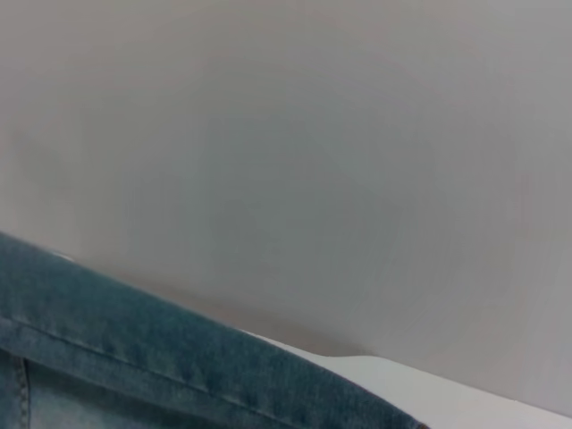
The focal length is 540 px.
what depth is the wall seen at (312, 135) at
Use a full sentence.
The estimated depth of the wall seen at (312, 135) from the camera is 44.1 cm.
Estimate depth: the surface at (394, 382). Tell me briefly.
The surface at (394, 382) is at a depth of 47.4 cm.
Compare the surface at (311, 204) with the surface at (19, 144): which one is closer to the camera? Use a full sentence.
For the surface at (311, 204) versus the surface at (19, 144), closer to the camera is the surface at (311, 204).
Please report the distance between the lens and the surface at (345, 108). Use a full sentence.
Along the camera's viewing axis, the surface at (345, 108) is 41.9 cm out.
